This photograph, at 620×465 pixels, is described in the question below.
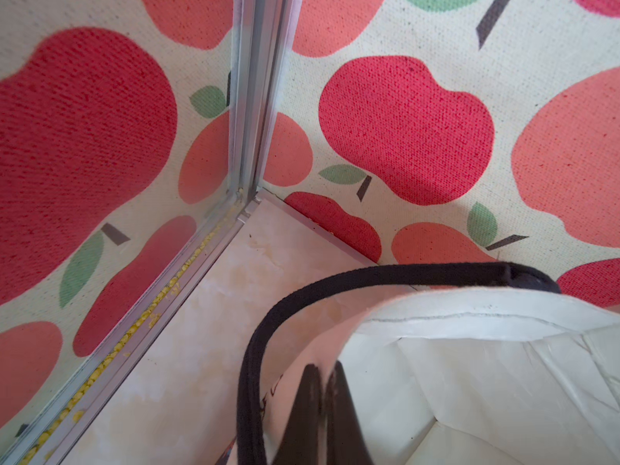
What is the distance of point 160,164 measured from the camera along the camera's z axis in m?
0.241

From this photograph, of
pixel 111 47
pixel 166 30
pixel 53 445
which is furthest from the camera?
pixel 53 445

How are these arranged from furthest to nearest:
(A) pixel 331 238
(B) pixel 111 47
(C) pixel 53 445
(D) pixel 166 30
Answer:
(A) pixel 331 238
(C) pixel 53 445
(D) pixel 166 30
(B) pixel 111 47

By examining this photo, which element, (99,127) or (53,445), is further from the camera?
(53,445)

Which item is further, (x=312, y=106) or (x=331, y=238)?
(x=331, y=238)

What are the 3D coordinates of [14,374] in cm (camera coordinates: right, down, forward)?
(-23.4, 10.5, 21.4)

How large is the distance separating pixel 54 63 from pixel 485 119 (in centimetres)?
29.7

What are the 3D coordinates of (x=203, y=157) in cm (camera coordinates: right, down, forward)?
(-12.4, -8.3, 30.7)

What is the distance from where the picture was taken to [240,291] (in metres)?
0.340

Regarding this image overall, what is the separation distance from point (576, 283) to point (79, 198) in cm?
49.3

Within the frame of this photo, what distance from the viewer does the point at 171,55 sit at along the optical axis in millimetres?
187

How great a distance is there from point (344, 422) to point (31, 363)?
293mm

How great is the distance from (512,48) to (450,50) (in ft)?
0.138

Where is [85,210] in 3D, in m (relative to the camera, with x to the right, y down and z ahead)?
(-0.160, -0.015, 0.190)

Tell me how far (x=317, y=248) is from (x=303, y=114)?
180mm

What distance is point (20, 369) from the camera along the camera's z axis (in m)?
0.218

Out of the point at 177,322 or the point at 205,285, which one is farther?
the point at 205,285

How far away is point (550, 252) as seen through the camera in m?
0.287

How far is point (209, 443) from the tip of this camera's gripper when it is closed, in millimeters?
252

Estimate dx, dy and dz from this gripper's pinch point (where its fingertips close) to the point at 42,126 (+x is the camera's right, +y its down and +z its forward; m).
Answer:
(-0.140, -0.100, 0.041)

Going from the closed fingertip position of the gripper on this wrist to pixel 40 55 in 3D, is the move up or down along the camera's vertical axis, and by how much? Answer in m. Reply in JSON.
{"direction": "up", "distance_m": 0.124}

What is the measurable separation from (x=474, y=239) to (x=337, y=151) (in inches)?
7.91

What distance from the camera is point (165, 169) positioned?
0.825ft

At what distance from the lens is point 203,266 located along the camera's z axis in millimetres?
354

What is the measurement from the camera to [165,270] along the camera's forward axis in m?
0.370

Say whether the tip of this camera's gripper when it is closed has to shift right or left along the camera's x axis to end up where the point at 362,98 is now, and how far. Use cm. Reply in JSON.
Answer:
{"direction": "right", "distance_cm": 5.1}

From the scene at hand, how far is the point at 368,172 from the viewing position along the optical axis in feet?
1.062
